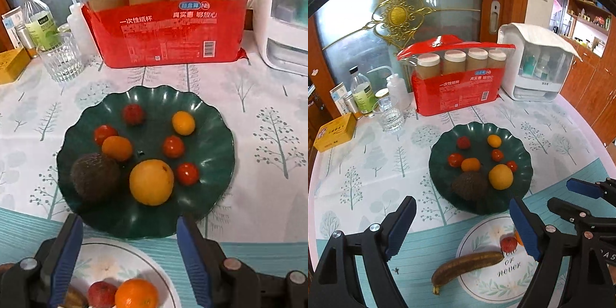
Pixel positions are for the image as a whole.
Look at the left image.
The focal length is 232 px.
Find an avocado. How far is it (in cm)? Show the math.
Location: (95, 177)
Edges: (73, 186), (119, 167)
Size in the image = √((119 − 73)² + (186 − 167)²) = 50 px
Physical size ≈ 6.0 cm
Depth = focal length × physical size / size in the image = 232 × 6.0 / 50 = 27.8 cm
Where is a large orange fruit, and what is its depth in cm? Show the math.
Location: (151, 182)
Edges: (151, 159), (151, 206)
Size in the image = 206 − 159 = 47 px
Physical size ≈ 5.4 cm
Depth = focal length × physical size / size in the image = 232 × 5.4 / 47 = 26.7 cm
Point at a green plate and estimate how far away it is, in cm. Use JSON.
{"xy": [219, 140], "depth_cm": 29.3}
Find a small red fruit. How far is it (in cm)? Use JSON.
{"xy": [101, 294], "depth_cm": 21.2}
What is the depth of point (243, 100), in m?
0.35
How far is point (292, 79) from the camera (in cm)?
35.2
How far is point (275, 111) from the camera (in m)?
0.32
